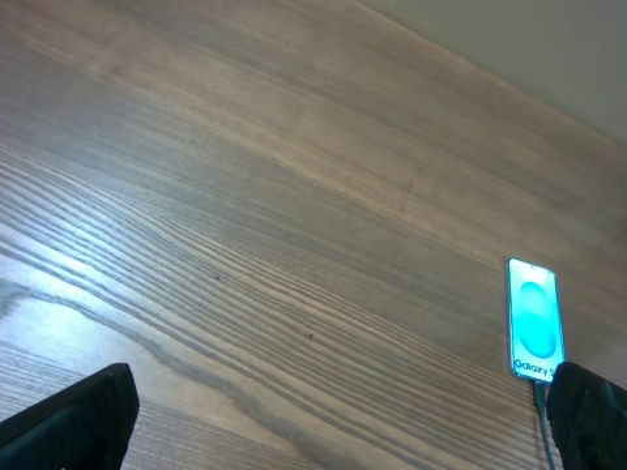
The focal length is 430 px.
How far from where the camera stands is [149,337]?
0.368 m

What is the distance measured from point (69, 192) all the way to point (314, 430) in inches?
12.19

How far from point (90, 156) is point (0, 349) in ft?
0.624

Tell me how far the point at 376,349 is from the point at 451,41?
0.544 m

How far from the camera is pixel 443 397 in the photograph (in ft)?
1.336

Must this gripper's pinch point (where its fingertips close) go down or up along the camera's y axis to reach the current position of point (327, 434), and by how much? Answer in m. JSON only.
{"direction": "down", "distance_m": 0.139}

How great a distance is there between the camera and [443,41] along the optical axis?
0.694m

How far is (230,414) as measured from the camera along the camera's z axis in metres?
0.355

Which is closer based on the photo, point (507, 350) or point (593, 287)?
point (507, 350)

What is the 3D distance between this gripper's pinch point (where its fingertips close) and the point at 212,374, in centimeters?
29.8

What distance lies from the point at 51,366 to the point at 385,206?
0.356 m

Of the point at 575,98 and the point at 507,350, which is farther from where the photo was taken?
the point at 575,98

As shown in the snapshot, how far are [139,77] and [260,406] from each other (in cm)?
38.0

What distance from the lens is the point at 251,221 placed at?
444 mm

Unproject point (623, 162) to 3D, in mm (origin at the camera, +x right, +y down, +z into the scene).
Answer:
(535, -125, 686)

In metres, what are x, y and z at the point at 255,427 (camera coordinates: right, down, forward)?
(-0.048, 0.160, 0.355)

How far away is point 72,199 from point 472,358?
0.423m

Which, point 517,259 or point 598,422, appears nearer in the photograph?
point 598,422

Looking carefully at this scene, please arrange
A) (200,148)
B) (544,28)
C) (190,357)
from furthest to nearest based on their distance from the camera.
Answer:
(544,28) > (200,148) > (190,357)

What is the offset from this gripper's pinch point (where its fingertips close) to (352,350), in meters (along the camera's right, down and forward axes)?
(0.031, 0.077, 0.312)

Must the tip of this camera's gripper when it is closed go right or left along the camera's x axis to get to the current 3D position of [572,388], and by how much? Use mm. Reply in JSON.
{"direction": "right", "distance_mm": 47}

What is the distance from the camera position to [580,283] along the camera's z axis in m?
0.526

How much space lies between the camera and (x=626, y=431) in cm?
6.6

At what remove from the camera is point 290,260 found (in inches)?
17.11

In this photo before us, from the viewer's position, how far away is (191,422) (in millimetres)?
345

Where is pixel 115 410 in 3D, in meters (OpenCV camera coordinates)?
(-0.041, 0.036, 0.090)

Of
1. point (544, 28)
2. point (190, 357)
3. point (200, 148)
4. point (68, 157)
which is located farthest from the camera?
point (544, 28)
